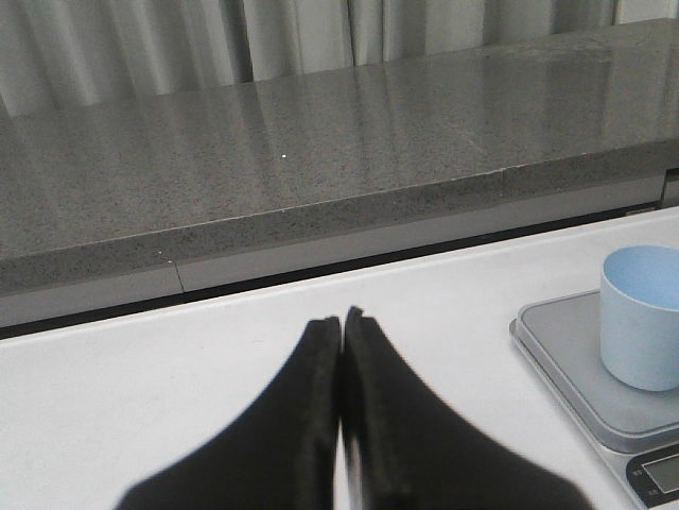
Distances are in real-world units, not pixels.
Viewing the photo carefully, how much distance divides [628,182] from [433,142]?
23.5cm

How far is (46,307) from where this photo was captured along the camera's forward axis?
55.6cm

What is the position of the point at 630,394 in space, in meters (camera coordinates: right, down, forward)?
(0.203, 0.114, 0.367)

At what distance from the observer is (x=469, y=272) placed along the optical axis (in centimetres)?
57.4

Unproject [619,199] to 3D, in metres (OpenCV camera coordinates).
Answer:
(0.338, -0.039, 0.636)

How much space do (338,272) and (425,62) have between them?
2.042 feet

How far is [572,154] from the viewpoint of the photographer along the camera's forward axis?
585 mm

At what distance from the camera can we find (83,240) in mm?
534

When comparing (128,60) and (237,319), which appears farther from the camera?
(128,60)

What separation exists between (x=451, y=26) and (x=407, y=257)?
722 millimetres

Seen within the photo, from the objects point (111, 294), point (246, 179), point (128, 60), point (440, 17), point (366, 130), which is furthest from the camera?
point (440, 17)

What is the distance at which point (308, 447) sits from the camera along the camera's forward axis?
69 mm

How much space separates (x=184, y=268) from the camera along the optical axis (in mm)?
564

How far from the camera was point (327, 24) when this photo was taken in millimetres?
1058

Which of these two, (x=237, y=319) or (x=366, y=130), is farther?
(x=366, y=130)

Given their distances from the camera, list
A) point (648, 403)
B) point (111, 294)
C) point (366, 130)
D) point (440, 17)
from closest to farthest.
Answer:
point (648, 403), point (111, 294), point (366, 130), point (440, 17)

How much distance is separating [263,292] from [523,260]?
0.960 feet

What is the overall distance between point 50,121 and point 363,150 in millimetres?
652

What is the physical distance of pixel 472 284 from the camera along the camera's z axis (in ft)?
1.82

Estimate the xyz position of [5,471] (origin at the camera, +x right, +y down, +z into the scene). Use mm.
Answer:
(-264, 189, 412)

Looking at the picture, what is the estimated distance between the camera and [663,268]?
36.8cm

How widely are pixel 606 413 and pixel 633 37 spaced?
0.94 meters
